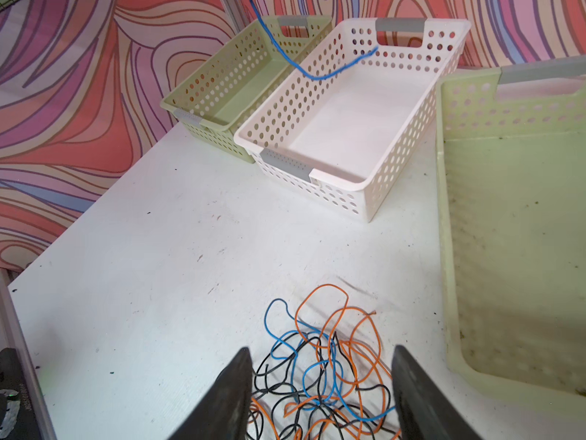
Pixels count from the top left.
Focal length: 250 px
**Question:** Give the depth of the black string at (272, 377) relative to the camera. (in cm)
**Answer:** 25.2

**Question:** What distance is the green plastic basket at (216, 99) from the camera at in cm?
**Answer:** 53.0

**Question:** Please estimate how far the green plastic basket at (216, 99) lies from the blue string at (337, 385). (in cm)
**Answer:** 54.1

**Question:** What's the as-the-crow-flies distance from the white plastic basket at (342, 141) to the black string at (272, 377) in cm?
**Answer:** 31.2

